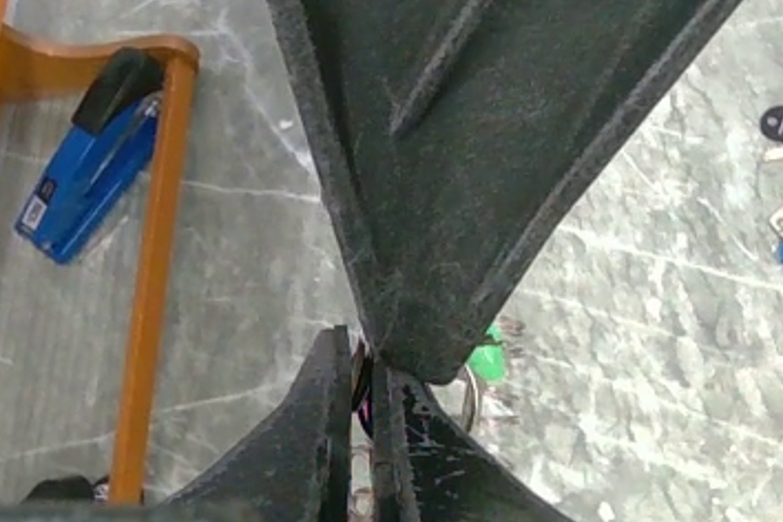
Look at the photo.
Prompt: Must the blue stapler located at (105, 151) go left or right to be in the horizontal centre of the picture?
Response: right

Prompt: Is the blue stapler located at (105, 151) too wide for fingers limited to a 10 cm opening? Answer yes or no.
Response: No.

